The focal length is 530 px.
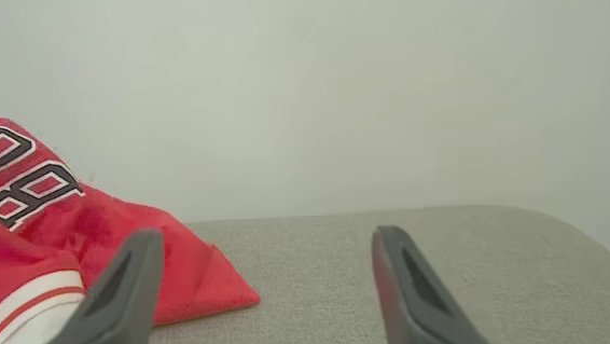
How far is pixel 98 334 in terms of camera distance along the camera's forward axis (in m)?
0.081

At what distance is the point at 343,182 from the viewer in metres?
0.650

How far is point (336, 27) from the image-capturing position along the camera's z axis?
0.593m

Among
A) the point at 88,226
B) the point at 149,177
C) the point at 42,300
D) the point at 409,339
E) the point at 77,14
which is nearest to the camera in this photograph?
the point at 409,339

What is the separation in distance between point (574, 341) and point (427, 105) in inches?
14.32

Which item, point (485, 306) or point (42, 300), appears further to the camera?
point (485, 306)

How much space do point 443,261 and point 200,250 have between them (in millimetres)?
190

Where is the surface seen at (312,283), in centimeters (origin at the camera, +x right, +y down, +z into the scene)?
(0.5, 7.9, 36.9)

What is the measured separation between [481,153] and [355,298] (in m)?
0.375

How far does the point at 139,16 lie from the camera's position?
561mm

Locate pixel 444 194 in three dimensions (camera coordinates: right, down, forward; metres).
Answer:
(0.176, 0.029, 0.672)

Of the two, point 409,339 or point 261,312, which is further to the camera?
point 261,312

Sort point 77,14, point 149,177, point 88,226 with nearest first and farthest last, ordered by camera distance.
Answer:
point 88,226 < point 77,14 < point 149,177

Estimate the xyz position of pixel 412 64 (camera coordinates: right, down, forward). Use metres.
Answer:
(0.120, -0.121, 0.616)

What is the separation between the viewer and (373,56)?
608mm

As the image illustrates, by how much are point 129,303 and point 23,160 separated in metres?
0.278

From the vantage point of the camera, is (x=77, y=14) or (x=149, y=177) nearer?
(x=77, y=14)

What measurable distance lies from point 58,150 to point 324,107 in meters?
0.306

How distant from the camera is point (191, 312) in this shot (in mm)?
318

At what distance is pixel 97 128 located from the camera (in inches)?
23.18

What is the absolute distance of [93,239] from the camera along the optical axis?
308mm

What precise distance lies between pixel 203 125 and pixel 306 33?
152mm

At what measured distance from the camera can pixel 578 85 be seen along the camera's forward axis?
0.649 m
